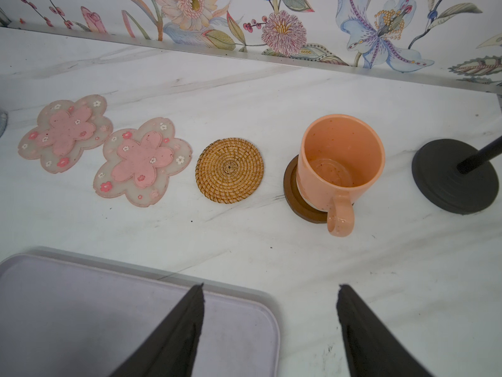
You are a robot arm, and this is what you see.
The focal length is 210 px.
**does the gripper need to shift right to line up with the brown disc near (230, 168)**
no

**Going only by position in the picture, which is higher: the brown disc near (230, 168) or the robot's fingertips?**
the brown disc near (230, 168)

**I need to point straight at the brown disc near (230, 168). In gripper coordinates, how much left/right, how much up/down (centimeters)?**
left 6.5 cm and down 4.4 cm

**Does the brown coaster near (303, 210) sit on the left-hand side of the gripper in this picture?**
no

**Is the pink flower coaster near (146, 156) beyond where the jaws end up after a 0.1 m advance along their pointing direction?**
yes

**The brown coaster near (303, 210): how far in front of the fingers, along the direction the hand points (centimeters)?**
18.6 cm

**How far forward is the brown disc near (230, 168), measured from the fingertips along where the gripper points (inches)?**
9.6 in

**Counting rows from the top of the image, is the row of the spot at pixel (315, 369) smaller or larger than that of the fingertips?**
larger

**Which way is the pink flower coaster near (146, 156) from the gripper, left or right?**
left

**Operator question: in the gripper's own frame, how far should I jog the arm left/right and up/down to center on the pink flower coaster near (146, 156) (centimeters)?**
left 20.7 cm and down 3.4 cm

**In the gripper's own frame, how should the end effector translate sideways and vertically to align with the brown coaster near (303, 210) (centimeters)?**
right 4.5 cm and down 7.9 cm

